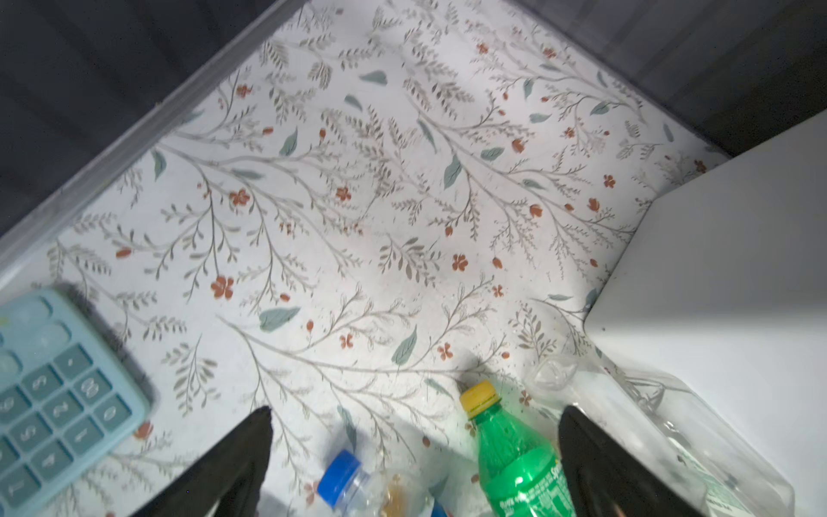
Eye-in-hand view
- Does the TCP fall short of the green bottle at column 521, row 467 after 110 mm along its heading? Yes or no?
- no
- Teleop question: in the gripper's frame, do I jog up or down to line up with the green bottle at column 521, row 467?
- To aim directly at the green bottle at column 521, row 467, the end effector must shift, in its own frame, down.
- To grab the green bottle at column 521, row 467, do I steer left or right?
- That's right.
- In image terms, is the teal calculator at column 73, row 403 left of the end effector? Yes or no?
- yes
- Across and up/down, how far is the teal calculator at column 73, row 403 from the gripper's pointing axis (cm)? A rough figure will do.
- Go 22 cm to the left and 8 cm down.
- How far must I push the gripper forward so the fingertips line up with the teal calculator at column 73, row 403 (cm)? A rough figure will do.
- Looks like 7 cm.
